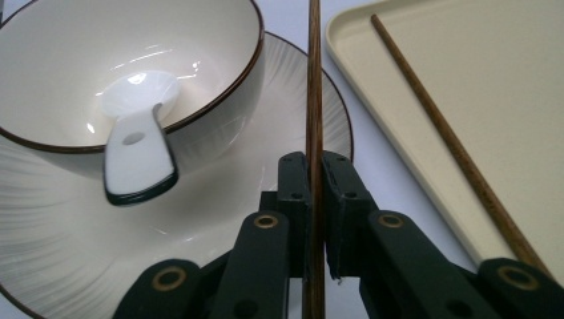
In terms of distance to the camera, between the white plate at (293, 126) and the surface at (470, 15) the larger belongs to the surface at (470, 15).
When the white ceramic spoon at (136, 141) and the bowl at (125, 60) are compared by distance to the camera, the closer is the white ceramic spoon.
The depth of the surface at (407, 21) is 9.2 inches.
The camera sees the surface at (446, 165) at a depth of 6.6 inches.
